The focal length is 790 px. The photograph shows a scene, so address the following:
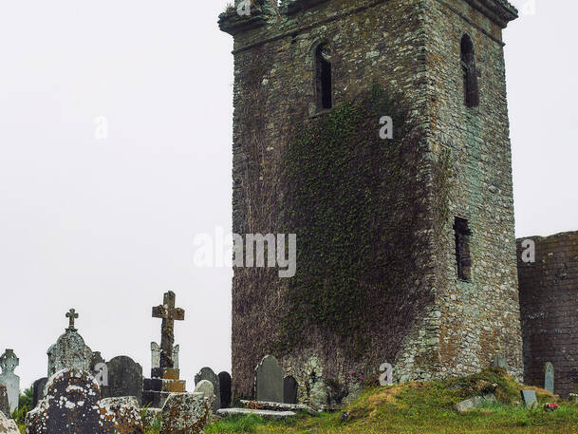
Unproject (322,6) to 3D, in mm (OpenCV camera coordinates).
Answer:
(817, -5308, 20789)

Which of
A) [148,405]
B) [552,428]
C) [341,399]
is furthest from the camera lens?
[341,399]

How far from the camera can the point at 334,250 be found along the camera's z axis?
1933 centimetres

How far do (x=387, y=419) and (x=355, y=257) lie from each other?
5215mm

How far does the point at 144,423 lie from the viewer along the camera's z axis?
12106mm

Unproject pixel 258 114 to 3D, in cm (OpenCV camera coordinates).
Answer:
(-83, -273, 2159)

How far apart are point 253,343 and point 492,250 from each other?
6363 millimetres

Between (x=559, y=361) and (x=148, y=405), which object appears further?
(x=559, y=361)

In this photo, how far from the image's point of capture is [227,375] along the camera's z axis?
2075 centimetres

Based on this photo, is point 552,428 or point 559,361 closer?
point 552,428

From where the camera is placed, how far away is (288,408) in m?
17.2

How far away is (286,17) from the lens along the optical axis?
2151cm

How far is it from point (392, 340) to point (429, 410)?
288cm

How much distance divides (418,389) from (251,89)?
9.76 metres

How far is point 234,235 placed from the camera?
2146 cm

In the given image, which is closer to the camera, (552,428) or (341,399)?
(552,428)

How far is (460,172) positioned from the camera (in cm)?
1900

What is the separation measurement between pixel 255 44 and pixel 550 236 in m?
9.40

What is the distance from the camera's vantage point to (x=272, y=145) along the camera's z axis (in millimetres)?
21127

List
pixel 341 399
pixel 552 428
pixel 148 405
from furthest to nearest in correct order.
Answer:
pixel 341 399, pixel 148 405, pixel 552 428

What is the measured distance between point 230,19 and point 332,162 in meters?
5.53

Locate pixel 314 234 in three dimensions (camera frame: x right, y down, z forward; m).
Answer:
(0.63, 0.44, 19.81)

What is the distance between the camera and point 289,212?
20.4m
